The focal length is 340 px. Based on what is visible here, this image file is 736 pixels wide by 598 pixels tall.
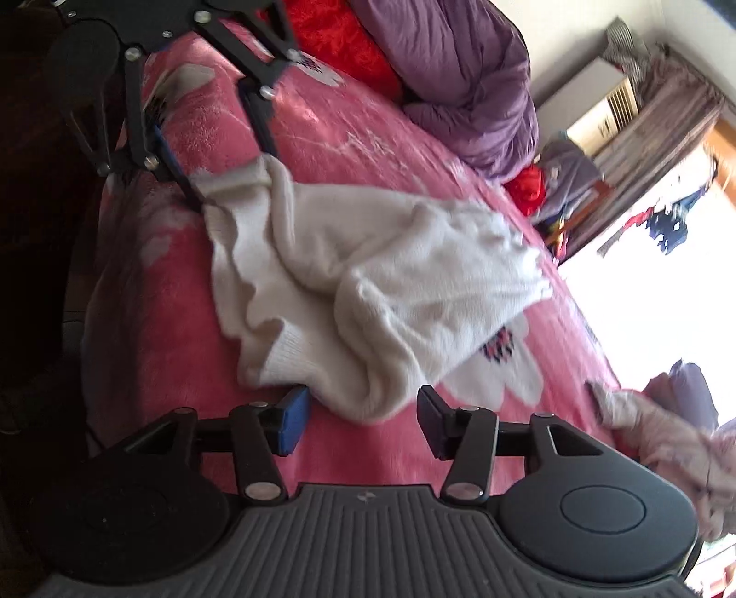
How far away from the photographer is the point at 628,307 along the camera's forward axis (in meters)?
2.644

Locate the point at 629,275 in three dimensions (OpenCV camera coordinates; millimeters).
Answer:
(2650, -358, 2649)

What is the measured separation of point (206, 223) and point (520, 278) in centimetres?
32.7

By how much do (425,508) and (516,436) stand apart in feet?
0.137

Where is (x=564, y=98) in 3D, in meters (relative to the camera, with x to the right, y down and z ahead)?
(1.228, -1.305, 1.525)

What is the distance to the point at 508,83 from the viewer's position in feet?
2.319

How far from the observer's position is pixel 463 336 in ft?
0.822

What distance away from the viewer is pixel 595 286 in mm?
2907

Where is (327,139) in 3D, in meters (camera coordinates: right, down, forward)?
(-0.041, -0.192, 0.348)

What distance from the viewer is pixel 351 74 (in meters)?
0.662

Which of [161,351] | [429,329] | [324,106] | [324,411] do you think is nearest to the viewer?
[161,351]

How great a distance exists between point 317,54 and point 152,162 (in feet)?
2.137

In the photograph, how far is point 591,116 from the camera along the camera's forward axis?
144.7cm

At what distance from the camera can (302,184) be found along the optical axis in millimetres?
240

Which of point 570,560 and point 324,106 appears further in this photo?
point 324,106

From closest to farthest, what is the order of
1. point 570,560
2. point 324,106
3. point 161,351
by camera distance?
point 570,560 < point 161,351 < point 324,106

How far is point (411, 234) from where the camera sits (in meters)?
0.253

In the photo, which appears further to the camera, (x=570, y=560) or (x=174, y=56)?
(x=174, y=56)

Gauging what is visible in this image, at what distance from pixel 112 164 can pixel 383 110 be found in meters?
0.627

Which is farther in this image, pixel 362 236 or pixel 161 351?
pixel 362 236

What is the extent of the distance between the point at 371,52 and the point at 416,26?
0.133m

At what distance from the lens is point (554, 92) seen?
162.5 centimetres

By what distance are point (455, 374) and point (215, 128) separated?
268 millimetres
